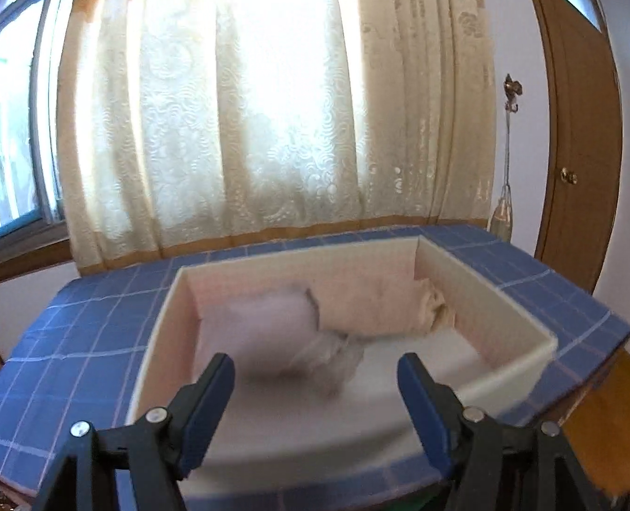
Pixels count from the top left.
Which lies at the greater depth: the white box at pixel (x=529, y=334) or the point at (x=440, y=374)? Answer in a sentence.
Depth comparison of the white box at pixel (x=529, y=334) and the point at (x=440, y=374): the farther is the point at (x=440, y=374).
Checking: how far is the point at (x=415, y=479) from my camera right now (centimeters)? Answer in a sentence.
Measured from the camera, the point at (x=415, y=479) is 17.2 cm away.
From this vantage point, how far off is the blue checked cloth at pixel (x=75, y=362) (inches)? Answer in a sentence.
The depth of the blue checked cloth at pixel (x=75, y=362) is 11.7 in.
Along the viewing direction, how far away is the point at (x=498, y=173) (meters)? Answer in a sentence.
Seen from the camera, the point at (x=498, y=173) lies at a depth of 0.743 m.
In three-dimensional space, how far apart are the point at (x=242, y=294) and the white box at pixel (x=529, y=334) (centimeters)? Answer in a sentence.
The vector from the point at (x=242, y=294) to the white box at pixel (x=529, y=334) has a length of 36.7 cm.
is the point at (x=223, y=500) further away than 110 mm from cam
yes
